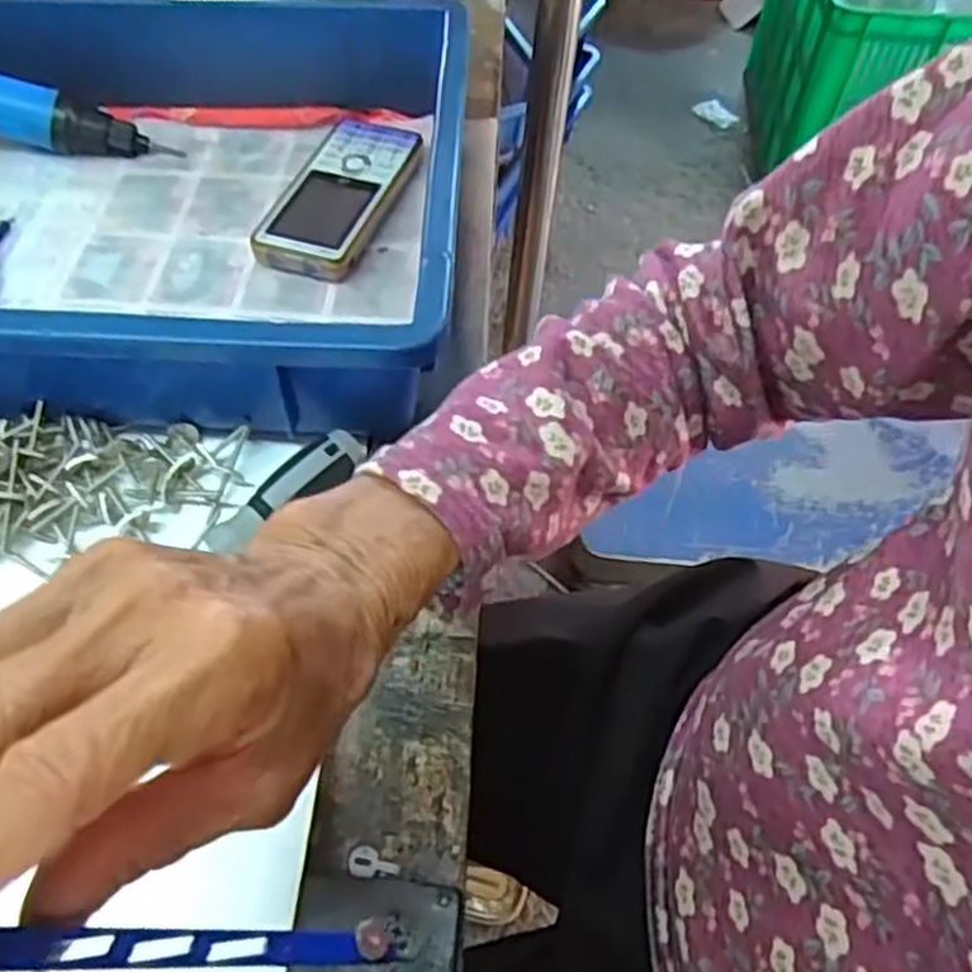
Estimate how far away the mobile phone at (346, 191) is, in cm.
48.9
